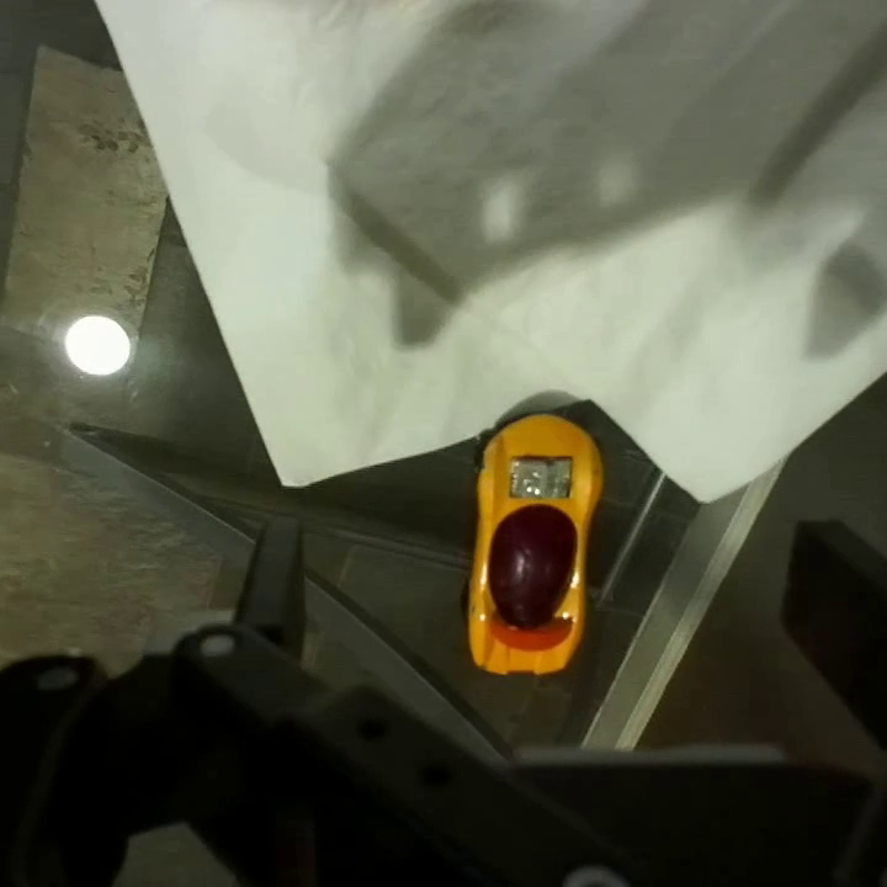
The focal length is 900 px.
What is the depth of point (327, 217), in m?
0.193
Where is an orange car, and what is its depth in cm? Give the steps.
Pixel: (535, 542)
Edges: (476, 540), (585, 549)
Apparent size = sqrt((585 - 476)^2 + (549 - 540)^2) = 109 px
Physical size ≈ 2.7 cm
Depth = focal length * physical size / apparent size = 900 * 2.7 / 109 = 22.3 cm
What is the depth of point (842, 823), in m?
0.086
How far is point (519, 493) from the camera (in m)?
0.220
